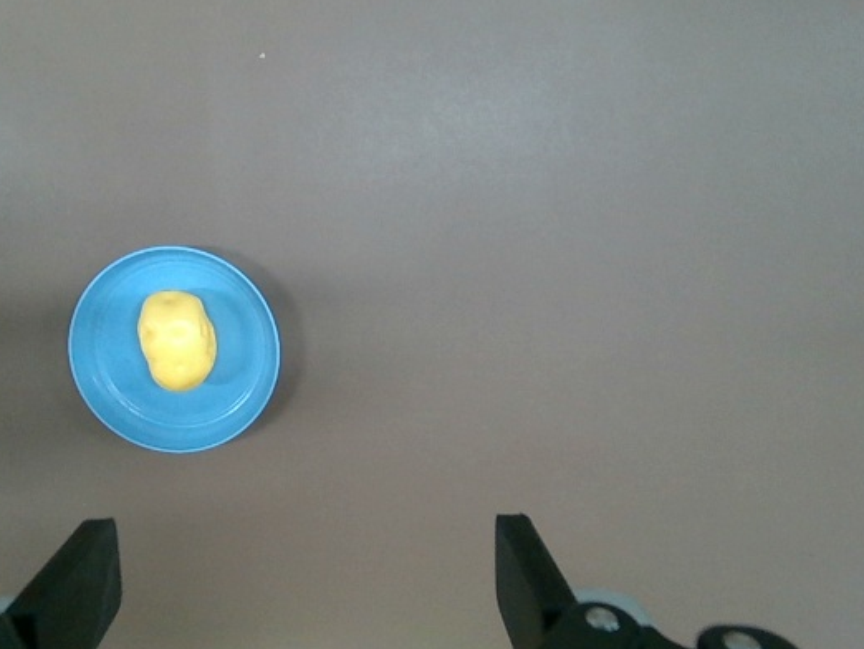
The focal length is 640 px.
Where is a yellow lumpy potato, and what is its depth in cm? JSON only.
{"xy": [177, 340], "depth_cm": 56.8}
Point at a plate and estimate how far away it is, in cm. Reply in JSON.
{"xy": [159, 419], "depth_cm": 61.5}
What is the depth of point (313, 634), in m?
0.663
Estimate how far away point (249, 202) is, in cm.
59.7
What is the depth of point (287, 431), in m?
0.631
